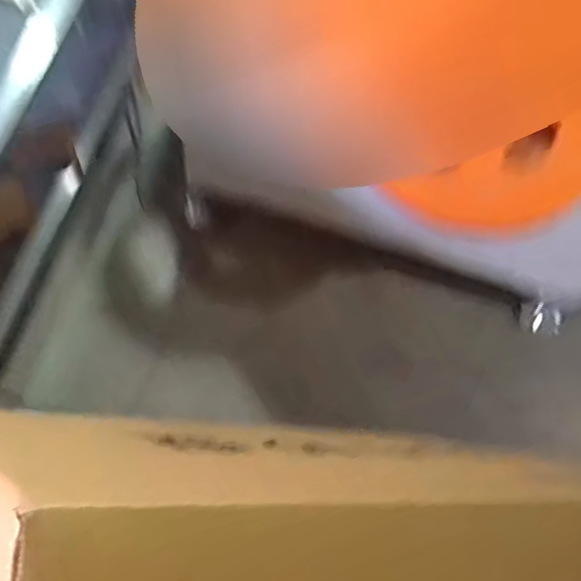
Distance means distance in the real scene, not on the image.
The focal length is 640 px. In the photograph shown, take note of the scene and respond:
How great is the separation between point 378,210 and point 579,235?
35.1 cm

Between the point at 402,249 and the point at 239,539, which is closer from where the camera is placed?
the point at 239,539

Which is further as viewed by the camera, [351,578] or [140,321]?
[140,321]

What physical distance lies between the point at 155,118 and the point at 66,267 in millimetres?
332

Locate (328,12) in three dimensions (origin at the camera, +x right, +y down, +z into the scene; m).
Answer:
(0.057, -0.459, 1.114)

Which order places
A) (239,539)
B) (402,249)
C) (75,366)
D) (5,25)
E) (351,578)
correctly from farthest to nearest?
1. (402,249)
2. (75,366)
3. (5,25)
4. (351,578)
5. (239,539)

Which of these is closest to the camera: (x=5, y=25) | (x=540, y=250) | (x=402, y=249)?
(x=5, y=25)

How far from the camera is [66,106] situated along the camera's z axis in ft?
3.781

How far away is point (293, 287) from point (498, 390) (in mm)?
410

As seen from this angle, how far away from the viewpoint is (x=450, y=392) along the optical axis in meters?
1.158

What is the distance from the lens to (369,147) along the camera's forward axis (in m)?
1.137

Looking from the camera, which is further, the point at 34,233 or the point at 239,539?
the point at 34,233

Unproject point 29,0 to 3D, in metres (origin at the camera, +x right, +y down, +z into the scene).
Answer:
(-0.330, -0.364, 0.795)

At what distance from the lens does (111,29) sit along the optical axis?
1129 mm

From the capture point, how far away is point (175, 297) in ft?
3.819

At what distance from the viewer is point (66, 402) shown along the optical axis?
1.036 metres

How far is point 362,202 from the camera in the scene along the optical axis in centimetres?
118.0

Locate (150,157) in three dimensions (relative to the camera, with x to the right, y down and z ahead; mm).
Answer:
(-276, -257, 1243)

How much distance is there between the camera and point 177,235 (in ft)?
3.958

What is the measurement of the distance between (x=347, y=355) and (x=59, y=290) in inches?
22.33

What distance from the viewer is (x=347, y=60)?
1.119m

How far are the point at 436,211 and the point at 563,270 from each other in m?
0.400

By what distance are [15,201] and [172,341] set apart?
1.207ft
